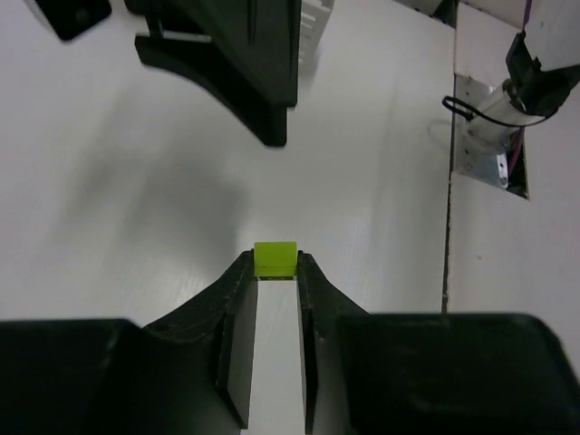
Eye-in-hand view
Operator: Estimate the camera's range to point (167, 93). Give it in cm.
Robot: 43.4 cm
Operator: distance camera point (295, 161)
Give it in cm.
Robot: 44.5 cm
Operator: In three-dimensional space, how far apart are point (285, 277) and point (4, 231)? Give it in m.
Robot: 0.330 m
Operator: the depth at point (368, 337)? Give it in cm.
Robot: 3.3 cm
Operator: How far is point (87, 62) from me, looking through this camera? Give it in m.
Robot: 0.422 m
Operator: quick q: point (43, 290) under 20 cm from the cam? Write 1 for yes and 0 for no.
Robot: 0
